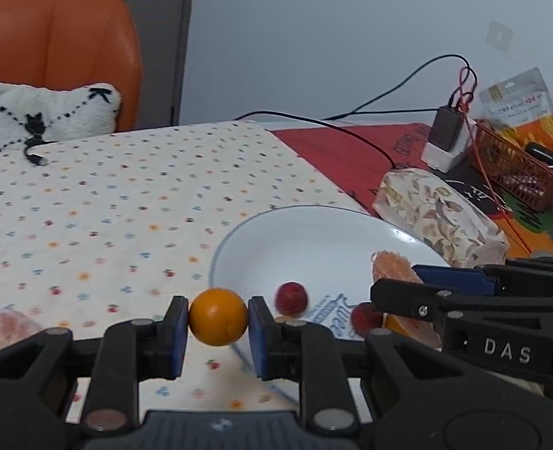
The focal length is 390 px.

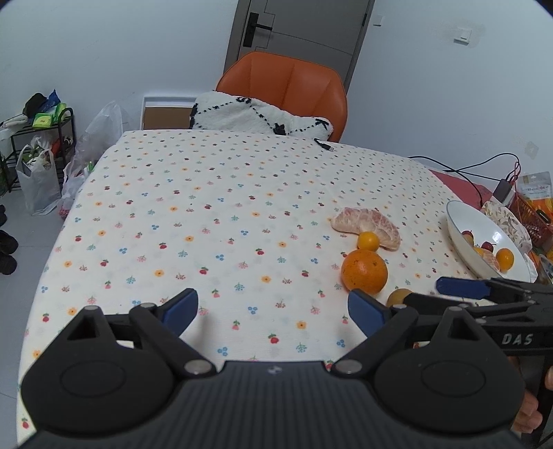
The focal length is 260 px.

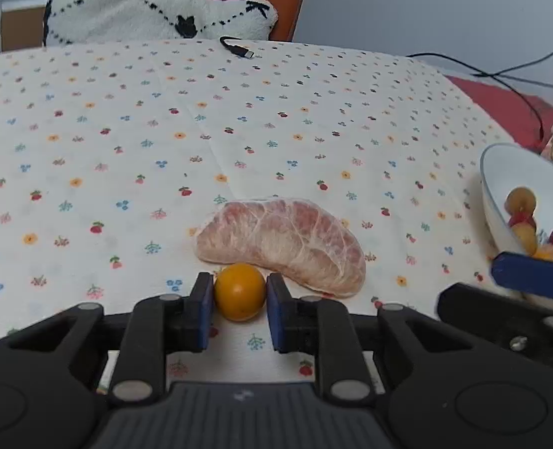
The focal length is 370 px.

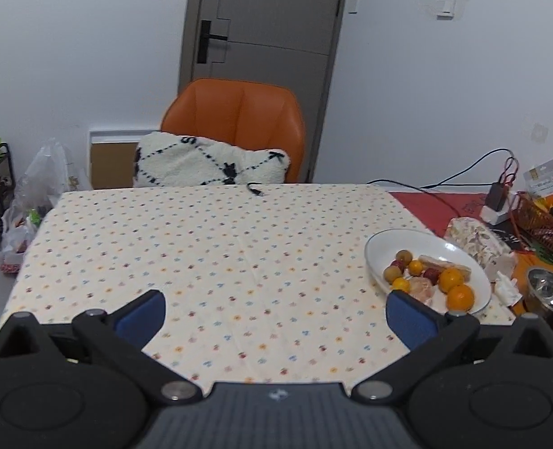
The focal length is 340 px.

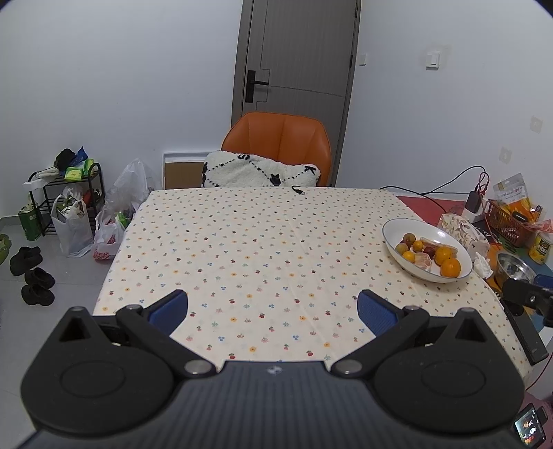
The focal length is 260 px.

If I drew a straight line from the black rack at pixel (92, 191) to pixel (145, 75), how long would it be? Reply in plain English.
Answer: 88.6 centimeters or so.
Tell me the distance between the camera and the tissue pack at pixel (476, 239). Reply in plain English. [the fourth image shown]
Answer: I'd say 51.4 centimeters.
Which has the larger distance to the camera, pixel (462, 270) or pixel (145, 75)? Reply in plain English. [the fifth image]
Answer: Pixel (145, 75) is the more distant one.
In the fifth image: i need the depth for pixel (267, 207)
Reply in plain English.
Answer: Its depth is about 58.7 centimeters.
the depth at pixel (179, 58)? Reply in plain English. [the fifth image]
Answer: The camera is 135.3 centimeters from pixel (179, 58).
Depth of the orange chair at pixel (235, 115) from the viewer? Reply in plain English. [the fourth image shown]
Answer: 107.5 centimeters.
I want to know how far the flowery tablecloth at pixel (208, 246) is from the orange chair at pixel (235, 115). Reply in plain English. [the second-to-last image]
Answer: The distance is about 71.0 centimeters.
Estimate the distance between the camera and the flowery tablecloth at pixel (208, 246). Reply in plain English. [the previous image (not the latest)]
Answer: Estimated at 48.6 centimeters.
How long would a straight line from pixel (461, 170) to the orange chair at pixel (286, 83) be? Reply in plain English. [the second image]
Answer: It's about 82.4 centimeters.
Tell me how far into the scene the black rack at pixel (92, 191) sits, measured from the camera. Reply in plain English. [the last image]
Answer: Looks like 146.2 centimeters.
